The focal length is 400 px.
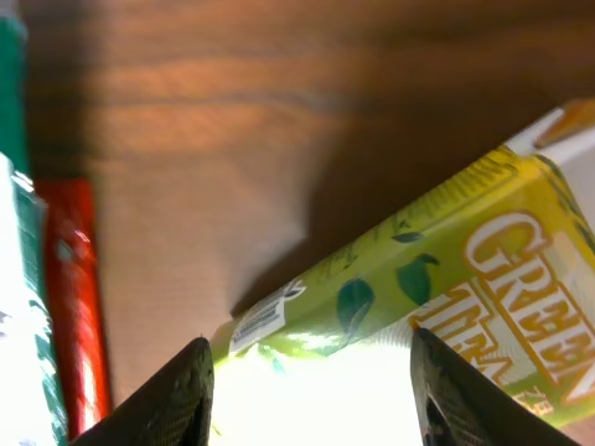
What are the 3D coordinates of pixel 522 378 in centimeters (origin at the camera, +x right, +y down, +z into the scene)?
(5.3, 3.7, 9.3)

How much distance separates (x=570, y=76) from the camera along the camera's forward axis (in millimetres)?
107

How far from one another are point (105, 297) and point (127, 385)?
0.128ft

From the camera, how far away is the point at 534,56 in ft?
0.36

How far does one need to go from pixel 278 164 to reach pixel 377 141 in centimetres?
3.3

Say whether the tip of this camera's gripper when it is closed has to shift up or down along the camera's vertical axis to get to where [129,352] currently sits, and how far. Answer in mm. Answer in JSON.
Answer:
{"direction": "down", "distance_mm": 19}

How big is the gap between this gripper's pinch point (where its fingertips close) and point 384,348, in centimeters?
2.1

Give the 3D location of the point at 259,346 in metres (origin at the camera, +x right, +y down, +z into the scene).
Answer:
(-0.010, 0.033, 0.107)

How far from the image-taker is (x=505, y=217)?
0.09m

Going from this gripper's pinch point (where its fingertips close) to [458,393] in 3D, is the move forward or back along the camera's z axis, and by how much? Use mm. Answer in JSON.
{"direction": "back", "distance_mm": 24}

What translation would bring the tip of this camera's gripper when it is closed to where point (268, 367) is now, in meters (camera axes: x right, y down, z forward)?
(-0.009, 0.004, 0.013)

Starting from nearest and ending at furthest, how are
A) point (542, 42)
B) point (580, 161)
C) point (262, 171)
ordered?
point (580, 161) → point (542, 42) → point (262, 171)

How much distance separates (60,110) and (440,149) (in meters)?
0.14

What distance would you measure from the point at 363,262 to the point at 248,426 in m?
0.06

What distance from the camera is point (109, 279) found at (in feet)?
0.54

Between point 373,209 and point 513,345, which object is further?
point 373,209

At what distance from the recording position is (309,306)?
0.10 meters

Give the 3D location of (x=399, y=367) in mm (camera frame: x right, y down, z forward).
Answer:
(26, 36, 101)

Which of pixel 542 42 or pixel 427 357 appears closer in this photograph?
pixel 427 357

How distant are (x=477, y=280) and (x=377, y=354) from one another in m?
0.03

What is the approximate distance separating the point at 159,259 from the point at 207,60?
0.245 ft

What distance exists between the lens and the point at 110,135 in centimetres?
15.0

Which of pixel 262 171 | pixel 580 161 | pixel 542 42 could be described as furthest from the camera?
pixel 262 171

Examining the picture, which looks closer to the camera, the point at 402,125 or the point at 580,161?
the point at 580,161

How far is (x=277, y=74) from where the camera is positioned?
5.03 inches

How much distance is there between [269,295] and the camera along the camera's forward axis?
13.6cm

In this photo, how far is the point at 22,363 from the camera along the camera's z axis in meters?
0.14
